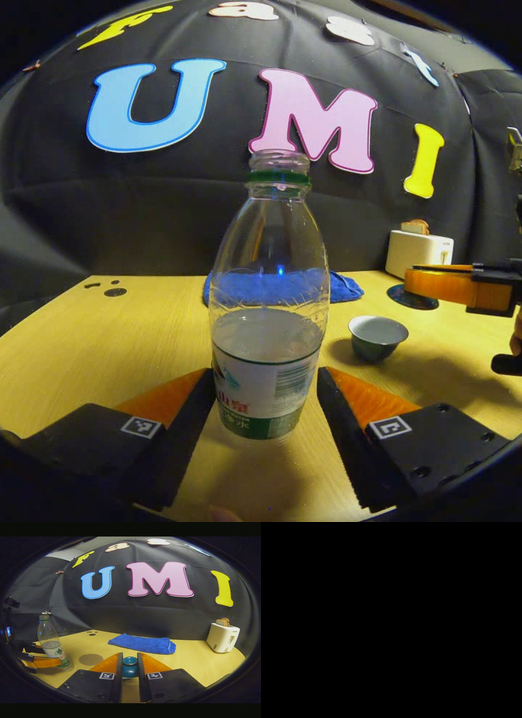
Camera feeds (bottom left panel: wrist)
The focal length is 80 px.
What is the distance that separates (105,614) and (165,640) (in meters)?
0.443

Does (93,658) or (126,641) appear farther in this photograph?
(126,641)

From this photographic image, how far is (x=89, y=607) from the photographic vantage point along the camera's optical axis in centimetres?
60.8

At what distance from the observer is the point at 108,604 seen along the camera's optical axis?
534 millimetres

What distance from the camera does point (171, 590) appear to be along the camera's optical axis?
369 mm

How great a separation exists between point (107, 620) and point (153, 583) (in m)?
0.412

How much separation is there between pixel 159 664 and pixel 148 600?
0.399 m

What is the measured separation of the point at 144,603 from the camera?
1.470ft

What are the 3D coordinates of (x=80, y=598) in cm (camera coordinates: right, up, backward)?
(-44.9, 23.2, -60.7)

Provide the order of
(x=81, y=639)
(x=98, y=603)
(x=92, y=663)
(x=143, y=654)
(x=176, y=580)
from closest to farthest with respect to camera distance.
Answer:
1. (x=143, y=654)
2. (x=92, y=663)
3. (x=176, y=580)
4. (x=81, y=639)
5. (x=98, y=603)

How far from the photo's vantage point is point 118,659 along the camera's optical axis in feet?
0.353

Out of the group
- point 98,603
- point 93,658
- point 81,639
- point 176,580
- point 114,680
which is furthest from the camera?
point 98,603

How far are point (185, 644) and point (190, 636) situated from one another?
0.298ft

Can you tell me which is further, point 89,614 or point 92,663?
point 89,614

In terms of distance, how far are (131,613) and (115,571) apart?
34.8 centimetres

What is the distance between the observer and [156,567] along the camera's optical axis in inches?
13.74

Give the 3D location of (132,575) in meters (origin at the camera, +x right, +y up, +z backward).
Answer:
(0.016, 0.299, -0.409)

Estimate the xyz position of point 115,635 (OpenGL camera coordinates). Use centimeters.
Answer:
(-10.4, -12.3, -55.2)

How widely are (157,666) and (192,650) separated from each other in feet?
1.196

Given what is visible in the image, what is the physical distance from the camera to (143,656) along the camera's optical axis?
0.396 ft

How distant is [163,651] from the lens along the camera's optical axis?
318mm

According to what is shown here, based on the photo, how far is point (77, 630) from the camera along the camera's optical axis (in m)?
0.676

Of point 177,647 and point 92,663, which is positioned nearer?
point 92,663
